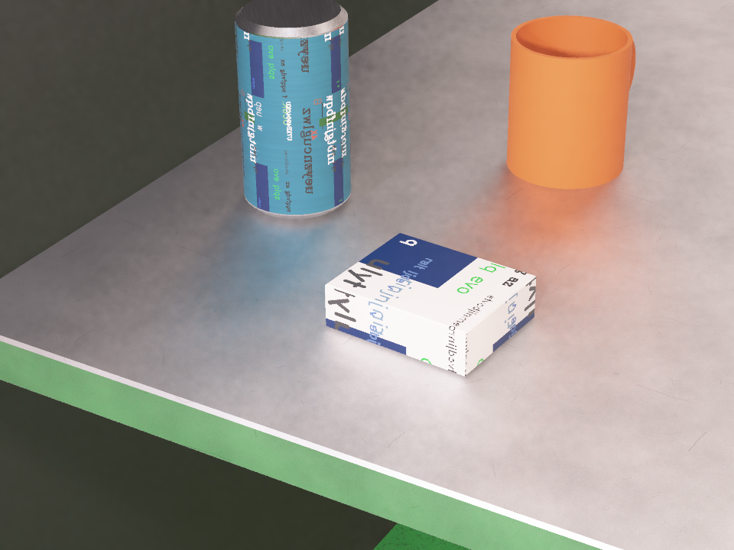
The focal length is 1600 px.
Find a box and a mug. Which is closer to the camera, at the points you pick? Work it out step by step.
Box: at (430, 302), depth ≈ 82.7 cm
Mug: at (569, 101), depth ≈ 96.9 cm
Depths: 82.7 < 96.9
Answer: box
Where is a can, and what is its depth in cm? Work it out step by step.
Pixel: (294, 105)
Edges: (239, 110), (348, 108)
Size in pixels = √((348 − 239)² + (110 − 108)²) = 109 px
Actual size ≈ 6.4 cm
Depth = focal length × actual size ÷ size in pixels = 1600 × 6.4 ÷ 109 = 93.9 cm
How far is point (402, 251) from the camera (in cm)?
87.5
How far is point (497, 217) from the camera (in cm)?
96.6
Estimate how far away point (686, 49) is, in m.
1.197
